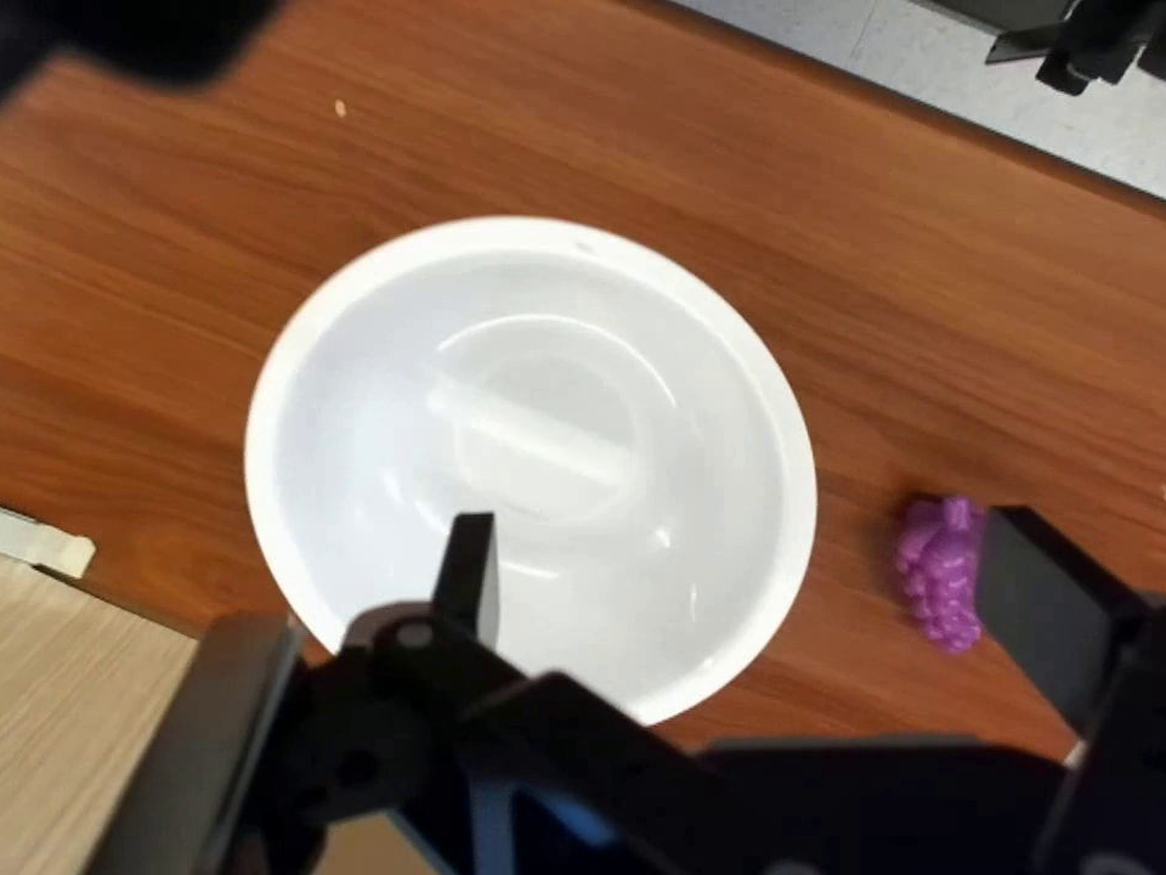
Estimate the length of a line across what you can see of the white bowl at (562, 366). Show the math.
Physical span ≈ 21.7 cm
Edge pixels: (254, 391), (817, 521)
Apparent span = √((817 - 254)² + (521 - 391)²) = 578 px
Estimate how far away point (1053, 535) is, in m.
0.141
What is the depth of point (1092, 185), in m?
0.341
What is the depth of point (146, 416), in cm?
43.1
